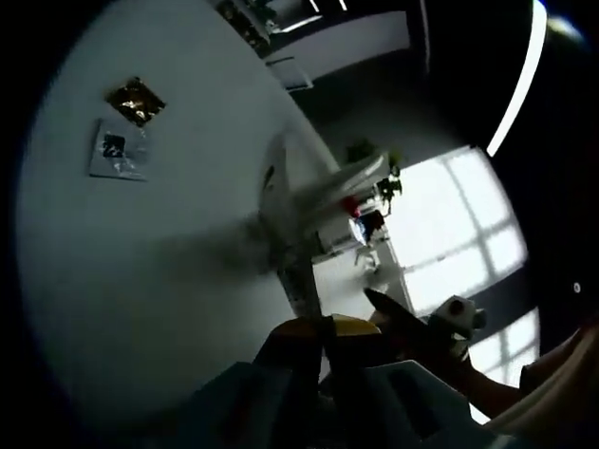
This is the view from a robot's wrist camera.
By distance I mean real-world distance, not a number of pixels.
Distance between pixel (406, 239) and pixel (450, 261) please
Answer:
59.3 centimeters
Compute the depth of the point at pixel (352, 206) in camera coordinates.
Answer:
24.7 centimeters
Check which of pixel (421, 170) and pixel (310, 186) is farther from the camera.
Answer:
pixel (421, 170)
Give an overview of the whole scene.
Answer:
A tilted wide-angle view shows a pale tabletop with two small shiny packets on it and the dark gripper at the bottom edge. Beyond the table are a blurry white object, some greenery and bright windows. The rest of the room is quite dark, with strips of light near the top.
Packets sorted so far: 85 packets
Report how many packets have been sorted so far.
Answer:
85 packets
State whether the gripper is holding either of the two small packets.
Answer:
No, both packets are lying on the table away from the gripper.
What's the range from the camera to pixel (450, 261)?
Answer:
174.0 centimeters
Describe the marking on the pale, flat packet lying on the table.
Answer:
a dark, roughly square patch
